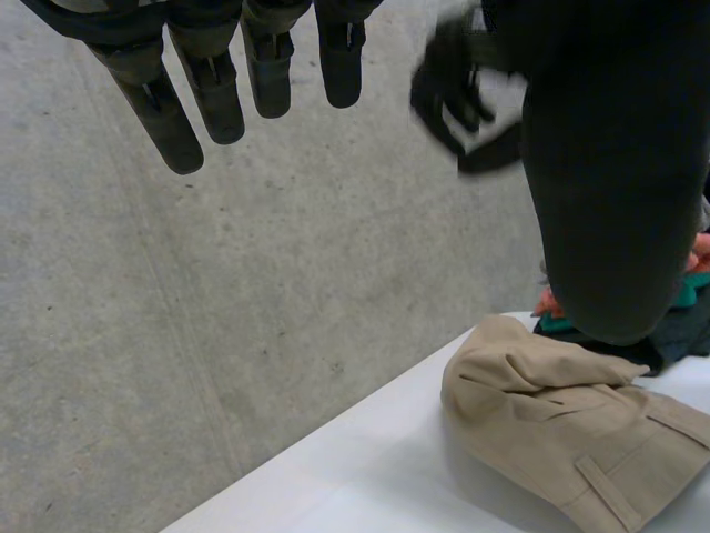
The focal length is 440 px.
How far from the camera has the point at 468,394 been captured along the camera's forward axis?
1.496ft

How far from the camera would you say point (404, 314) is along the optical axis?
851 mm

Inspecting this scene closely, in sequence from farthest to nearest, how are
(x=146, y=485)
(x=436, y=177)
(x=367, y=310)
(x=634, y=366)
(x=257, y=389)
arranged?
(x=436, y=177) → (x=367, y=310) → (x=257, y=389) → (x=146, y=485) → (x=634, y=366)

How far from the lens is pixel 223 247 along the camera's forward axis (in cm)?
65.4

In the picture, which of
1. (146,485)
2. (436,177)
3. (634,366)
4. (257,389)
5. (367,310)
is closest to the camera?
(634,366)

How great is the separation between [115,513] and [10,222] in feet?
1.23

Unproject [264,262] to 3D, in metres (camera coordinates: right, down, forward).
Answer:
(-0.145, -0.012, 0.690)

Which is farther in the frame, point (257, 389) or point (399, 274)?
point (399, 274)

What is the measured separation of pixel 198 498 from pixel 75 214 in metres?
0.41

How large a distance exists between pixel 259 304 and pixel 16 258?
12.17 inches

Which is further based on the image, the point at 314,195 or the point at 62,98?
the point at 314,195

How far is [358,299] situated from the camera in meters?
0.79

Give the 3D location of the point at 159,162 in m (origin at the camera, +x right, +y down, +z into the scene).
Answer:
(-0.278, -0.152, 0.613)

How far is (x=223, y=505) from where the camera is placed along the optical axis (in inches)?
22.44

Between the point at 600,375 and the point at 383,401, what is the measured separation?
14.15 inches

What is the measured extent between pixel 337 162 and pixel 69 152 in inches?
16.35

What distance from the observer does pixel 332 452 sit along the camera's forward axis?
61.2 centimetres

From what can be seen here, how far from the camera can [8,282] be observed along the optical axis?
1.639 ft

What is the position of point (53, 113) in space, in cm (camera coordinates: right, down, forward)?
(-38.0, -19.7, 54.2)

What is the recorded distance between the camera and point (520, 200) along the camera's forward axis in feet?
3.69

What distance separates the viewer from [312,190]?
75.6 centimetres

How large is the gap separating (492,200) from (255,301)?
0.65 metres

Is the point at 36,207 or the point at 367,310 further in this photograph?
the point at 367,310
